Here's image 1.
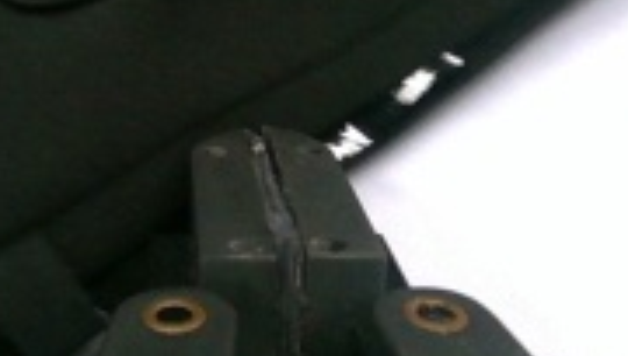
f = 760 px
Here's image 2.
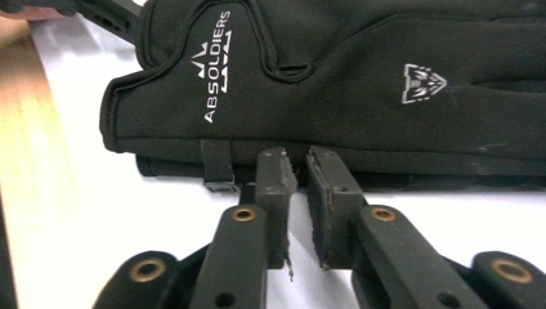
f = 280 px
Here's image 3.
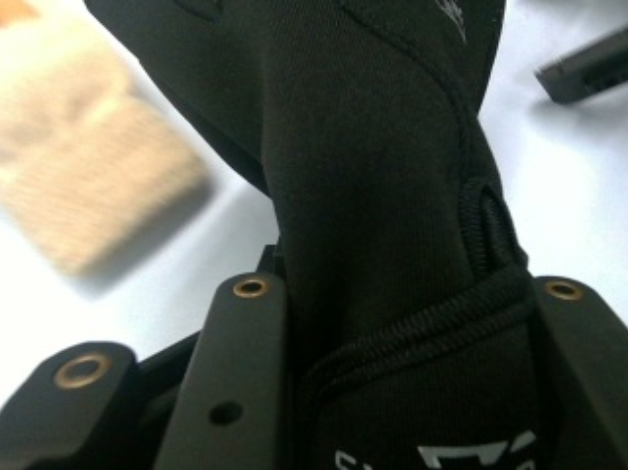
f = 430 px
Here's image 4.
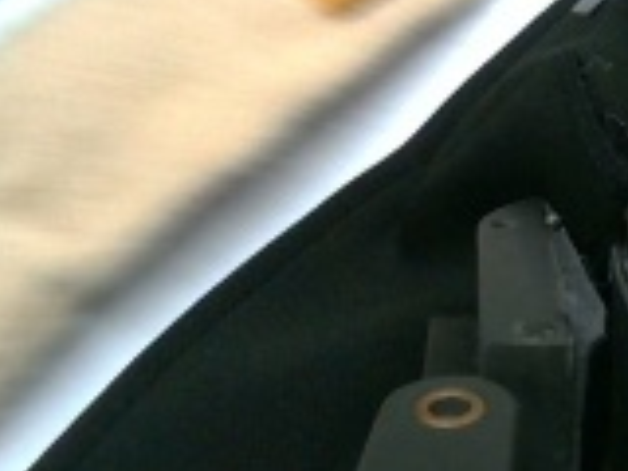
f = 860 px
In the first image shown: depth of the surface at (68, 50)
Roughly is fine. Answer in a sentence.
The camera sees the surface at (68, 50) at a depth of 11cm.
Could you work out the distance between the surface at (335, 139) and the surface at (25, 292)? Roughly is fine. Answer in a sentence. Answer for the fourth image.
From the surface at (335, 139) to the surface at (25, 292) it is 7cm.
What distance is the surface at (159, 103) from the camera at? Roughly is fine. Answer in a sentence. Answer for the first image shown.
The surface at (159, 103) is at a depth of 11cm.
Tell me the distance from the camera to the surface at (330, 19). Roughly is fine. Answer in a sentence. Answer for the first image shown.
Relative to the camera, the surface at (330, 19) sits at a depth of 13cm.
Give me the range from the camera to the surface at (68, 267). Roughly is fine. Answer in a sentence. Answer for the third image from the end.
Along the camera's viewing axis, the surface at (68, 267) is 13cm out.
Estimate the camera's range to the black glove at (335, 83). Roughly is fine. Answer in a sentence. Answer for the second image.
In camera coordinates, the black glove at (335, 83) has a depth of 10cm.
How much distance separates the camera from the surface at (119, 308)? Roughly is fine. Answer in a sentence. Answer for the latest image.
The z-distance from the camera to the surface at (119, 308) is 21cm.
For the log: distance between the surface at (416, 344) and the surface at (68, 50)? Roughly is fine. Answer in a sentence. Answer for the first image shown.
In the real scene, the surface at (416, 344) and the surface at (68, 50) are separated by 7cm, point to point.
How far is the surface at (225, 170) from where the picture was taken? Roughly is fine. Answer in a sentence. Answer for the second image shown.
The depth of the surface at (225, 170) is 11cm.
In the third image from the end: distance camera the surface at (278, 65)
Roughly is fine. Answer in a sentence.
The camera is separated from the surface at (278, 65) by 10cm.
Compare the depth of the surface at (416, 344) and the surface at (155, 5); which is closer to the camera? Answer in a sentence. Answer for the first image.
In the depth comparison of the surface at (416, 344) and the surface at (155, 5), the closer one is the surface at (416, 344).
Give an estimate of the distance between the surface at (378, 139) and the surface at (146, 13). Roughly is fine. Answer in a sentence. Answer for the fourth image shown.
Measured point to point, the surface at (378, 139) and the surface at (146, 13) are 6cm apart.
